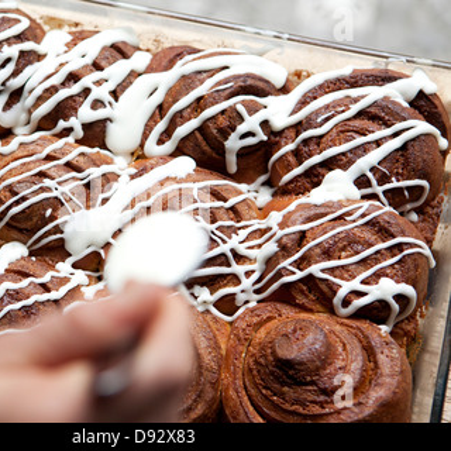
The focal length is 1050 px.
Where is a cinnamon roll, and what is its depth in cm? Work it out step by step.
Pixel: (313, 369)
Opposite edges: (226, 358), (410, 382)
Apparent size = √((410 − 226)² + (382 − 358)²) = 186 px
Physical size ≈ 7.5 cm
Distance = focal length × physical size ÷ apparent size = 1050 × 7.5 ÷ 186 = 42.3 cm
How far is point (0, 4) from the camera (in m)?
0.52
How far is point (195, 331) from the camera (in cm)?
44.4
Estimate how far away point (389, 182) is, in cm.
47.5
